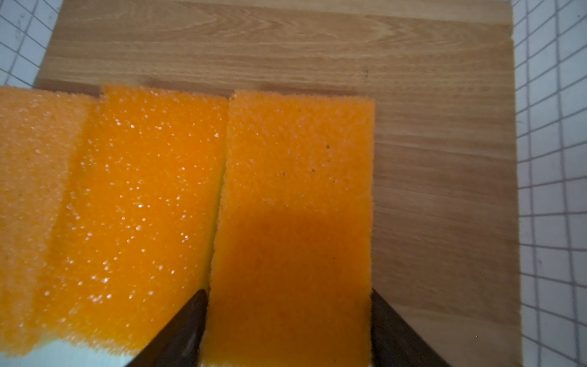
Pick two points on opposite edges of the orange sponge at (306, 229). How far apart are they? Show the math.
Physical size ≈ 6.6 cm
Opposite edges: (217, 228), (370, 230)
Size in the image = √((370 − 217)² + (230 − 228)²) = 153 px
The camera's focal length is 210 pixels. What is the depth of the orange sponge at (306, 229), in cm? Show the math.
Depth = focal length × physical size ÷ size in the image = 210 × 6.6 ÷ 153 = 9.1 cm
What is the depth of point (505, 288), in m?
0.098
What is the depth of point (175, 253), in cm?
9.3
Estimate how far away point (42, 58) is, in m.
0.136
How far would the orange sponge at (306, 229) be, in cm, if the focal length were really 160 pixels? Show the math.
Depth = focal length × physical size ÷ size in the image = 160 × 6.6 ÷ 153 = 6.9 cm
